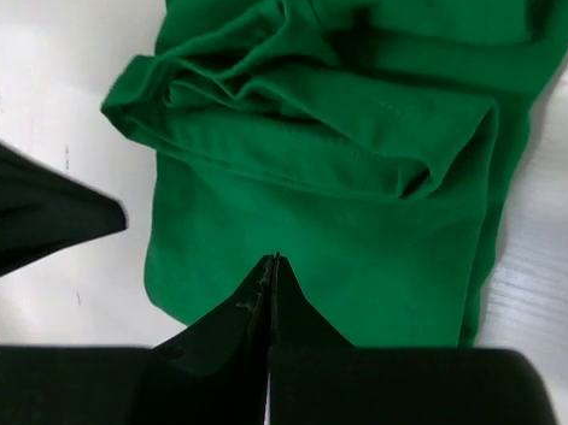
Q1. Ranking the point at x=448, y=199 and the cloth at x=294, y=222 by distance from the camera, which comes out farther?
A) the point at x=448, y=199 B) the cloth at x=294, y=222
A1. B

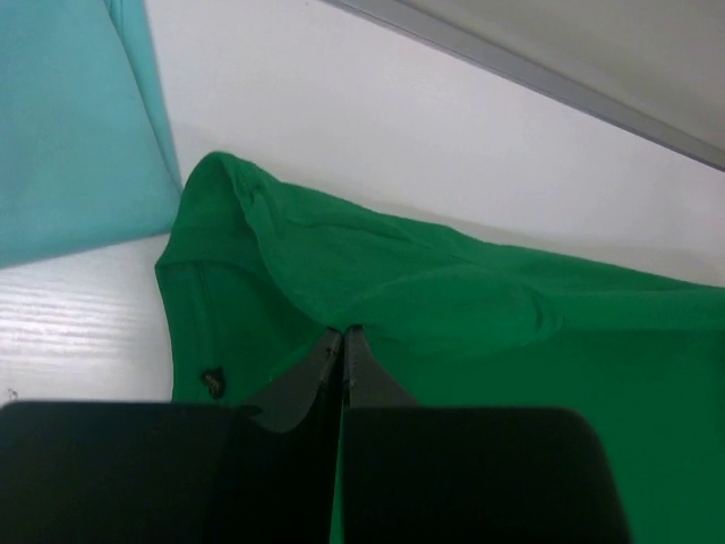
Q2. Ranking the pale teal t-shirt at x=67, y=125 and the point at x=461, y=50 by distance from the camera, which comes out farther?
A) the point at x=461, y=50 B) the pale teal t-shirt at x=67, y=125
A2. A

